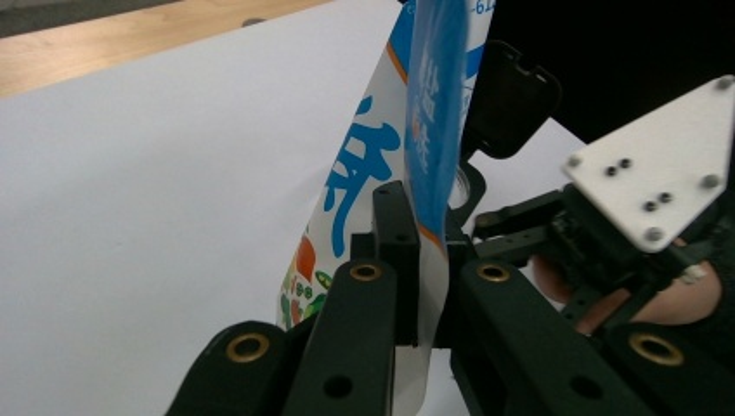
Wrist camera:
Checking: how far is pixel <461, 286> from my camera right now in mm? 73
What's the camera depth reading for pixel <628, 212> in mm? 164
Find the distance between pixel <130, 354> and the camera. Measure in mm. 229
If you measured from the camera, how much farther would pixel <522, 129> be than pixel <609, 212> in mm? 114
